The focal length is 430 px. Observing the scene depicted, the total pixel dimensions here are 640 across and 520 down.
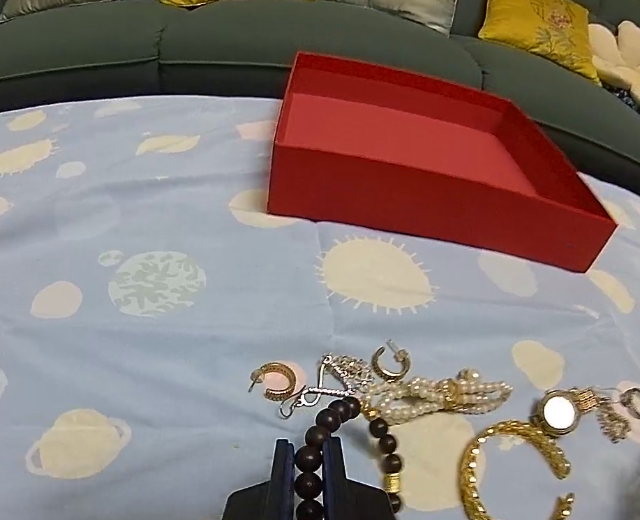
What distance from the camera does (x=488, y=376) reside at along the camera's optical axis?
198 millimetres

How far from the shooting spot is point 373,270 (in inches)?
9.51

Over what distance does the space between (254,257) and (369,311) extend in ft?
0.23

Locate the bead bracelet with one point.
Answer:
(310, 486)

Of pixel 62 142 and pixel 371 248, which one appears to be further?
pixel 62 142

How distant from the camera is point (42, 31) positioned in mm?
792

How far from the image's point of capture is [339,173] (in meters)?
0.25

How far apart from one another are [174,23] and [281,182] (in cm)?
82.5

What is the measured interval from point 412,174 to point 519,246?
0.10 meters

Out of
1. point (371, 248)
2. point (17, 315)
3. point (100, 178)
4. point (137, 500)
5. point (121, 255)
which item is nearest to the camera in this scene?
point (137, 500)

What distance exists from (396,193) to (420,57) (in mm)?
768

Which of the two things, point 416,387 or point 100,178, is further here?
point 100,178

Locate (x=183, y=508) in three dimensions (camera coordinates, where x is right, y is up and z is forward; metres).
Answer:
(-0.049, -0.086, 0.130)

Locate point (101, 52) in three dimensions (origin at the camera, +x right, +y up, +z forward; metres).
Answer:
(-0.463, 0.481, 0.789)

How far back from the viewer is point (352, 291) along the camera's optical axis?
0.23 m

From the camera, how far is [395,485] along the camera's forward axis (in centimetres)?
14.8

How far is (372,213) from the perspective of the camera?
0.26 meters

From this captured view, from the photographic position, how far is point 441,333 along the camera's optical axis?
0.21 meters
